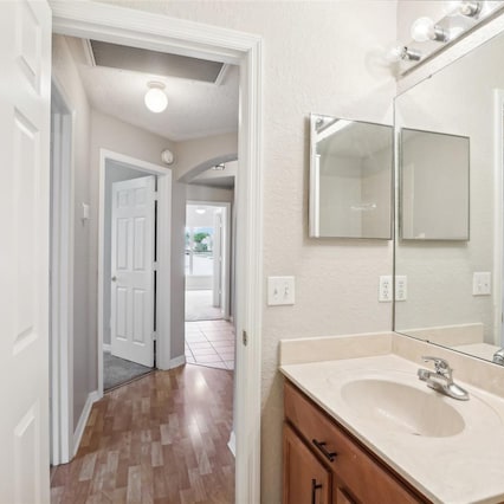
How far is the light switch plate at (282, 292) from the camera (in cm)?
140.8
